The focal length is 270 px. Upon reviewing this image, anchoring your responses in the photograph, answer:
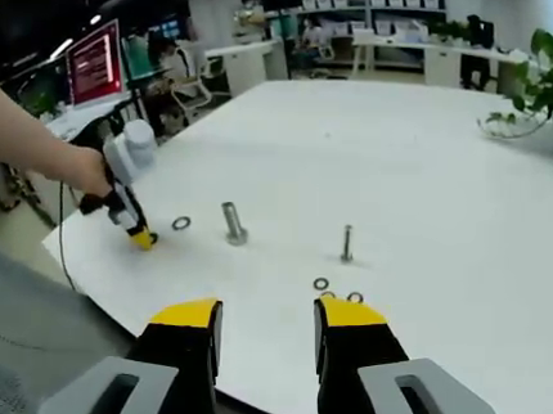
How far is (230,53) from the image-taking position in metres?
3.336

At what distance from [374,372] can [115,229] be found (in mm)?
537

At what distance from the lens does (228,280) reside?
353mm

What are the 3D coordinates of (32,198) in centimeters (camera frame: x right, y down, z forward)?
(-309.3, -1.1, 243.7)

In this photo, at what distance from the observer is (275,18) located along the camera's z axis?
3800 millimetres

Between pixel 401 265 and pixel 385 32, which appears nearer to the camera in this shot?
pixel 401 265

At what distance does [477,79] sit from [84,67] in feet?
14.289

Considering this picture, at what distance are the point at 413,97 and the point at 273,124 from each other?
53.1cm

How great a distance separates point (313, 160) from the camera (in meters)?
0.576

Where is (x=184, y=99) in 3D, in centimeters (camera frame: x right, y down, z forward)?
(-95.8, -111.7, 257.7)

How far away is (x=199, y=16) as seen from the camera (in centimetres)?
514.6

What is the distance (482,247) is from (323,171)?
334mm

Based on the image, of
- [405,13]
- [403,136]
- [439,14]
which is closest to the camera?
[403,136]

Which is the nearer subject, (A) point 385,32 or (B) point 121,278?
(B) point 121,278

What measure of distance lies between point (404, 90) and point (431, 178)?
62.9 centimetres

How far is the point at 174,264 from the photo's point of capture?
15.21 inches

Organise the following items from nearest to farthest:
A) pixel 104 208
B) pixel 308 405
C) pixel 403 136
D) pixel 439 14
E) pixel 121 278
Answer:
1. pixel 308 405
2. pixel 121 278
3. pixel 104 208
4. pixel 403 136
5. pixel 439 14

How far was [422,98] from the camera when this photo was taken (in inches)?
32.12

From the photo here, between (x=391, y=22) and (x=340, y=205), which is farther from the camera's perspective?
(x=391, y=22)

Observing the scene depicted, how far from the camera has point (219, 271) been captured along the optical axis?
36.7 centimetres

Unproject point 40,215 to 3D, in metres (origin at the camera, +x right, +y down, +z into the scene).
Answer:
(-2.536, 0.169, 2.126)

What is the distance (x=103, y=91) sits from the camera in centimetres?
67.4

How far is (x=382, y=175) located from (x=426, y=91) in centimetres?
66.0
